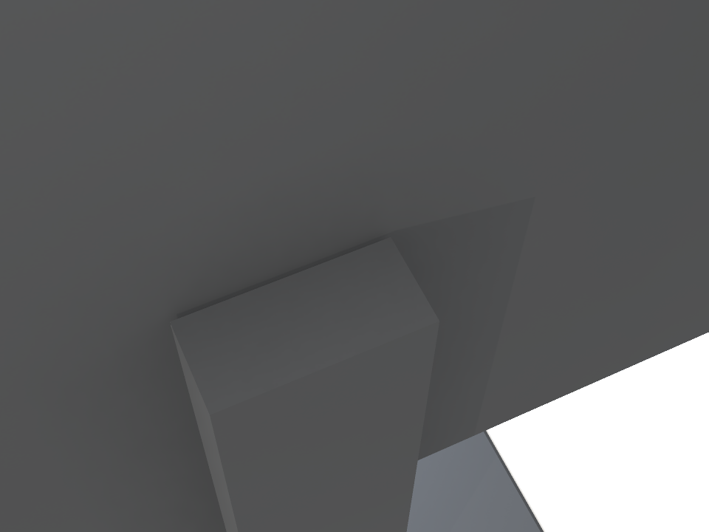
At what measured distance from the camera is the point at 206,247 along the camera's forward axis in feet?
0.747

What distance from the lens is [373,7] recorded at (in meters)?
0.191

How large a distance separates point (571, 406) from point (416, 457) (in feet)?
0.813

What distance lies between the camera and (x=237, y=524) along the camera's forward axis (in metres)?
0.289

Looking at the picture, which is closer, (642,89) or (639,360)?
(642,89)

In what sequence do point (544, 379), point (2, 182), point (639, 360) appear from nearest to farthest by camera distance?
point (2, 182) → point (544, 379) → point (639, 360)

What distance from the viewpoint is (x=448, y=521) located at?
49.6 cm

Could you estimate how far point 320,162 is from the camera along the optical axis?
222mm

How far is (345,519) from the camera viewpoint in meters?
0.325

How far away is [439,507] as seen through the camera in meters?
0.500

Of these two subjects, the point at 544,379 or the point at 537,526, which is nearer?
the point at 544,379

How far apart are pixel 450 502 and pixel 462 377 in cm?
16.9

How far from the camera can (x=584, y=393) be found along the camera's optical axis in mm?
543

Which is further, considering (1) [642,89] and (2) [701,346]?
(2) [701,346]

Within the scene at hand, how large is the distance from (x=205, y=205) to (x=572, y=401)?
0.362 meters

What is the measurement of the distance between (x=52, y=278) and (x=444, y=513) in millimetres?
322

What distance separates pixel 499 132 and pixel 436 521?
0.963 feet

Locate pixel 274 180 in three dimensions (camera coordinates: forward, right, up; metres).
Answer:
(0.220, -0.016, 0.017)

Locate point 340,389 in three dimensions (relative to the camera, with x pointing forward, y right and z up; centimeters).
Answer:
(24.9, -0.3, -2.8)

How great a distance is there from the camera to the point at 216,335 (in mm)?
240

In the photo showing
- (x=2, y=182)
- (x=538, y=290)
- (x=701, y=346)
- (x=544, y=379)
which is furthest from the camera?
(x=701, y=346)

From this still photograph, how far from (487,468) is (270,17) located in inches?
14.33

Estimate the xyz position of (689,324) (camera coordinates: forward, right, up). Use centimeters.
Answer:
(40.7, 12.6, -2.2)
